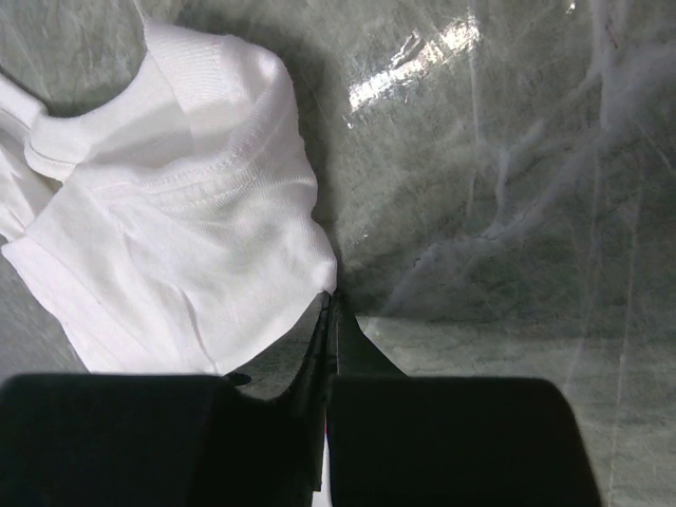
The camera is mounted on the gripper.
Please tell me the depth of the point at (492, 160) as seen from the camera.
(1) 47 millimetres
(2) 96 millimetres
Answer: 2
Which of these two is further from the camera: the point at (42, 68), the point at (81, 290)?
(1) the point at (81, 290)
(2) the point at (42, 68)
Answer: 1
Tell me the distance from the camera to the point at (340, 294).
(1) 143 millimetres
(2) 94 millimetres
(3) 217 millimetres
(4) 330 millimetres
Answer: 1
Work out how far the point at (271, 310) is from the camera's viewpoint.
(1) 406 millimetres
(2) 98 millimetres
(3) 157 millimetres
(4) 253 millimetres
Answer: 3
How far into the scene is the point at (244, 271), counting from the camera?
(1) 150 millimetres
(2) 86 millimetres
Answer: 1
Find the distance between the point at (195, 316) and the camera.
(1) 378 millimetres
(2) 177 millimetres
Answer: 2
